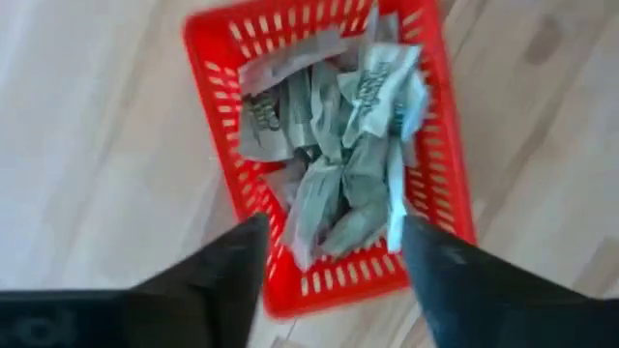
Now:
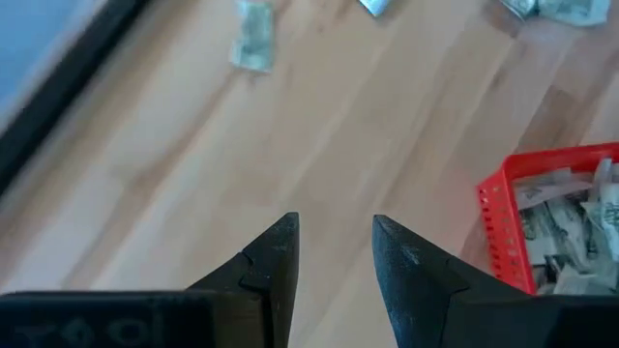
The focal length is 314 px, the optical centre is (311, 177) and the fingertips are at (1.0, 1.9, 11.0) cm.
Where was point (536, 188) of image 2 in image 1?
[287, 60]
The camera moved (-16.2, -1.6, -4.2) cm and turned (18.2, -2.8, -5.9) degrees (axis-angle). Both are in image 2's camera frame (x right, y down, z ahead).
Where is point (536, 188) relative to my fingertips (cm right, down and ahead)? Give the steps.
Same point in image 1: (287, 60)
Lens distortion: small
Corrected for the turn = (287, 60) rotated by (-18.2, 2.8, 5.9) degrees = (310, 164)
Parallax in x = 310 - 536 = -226 px
Pixels from centre = 310 - 311 = -1 px
Depth = (focal length × move right - pixels from centre × move ahead) / parallax = (314 × (-16.2) - (-1) × (-4.2)) / (-226) = (-5086.8 - 4.2) / (-226) = -5091 / (-226) = 22.5 cm
Right of the camera ≈ 16.3 cm
Down from the camera ≈ 0.8 cm
Offset = (right, down, depth) - fingertips = (16.3, 0.8, 22.5) - (1.0, 1.9, 11.0) = (15.3, -1.1, 11.5) cm
Between the fingers? no
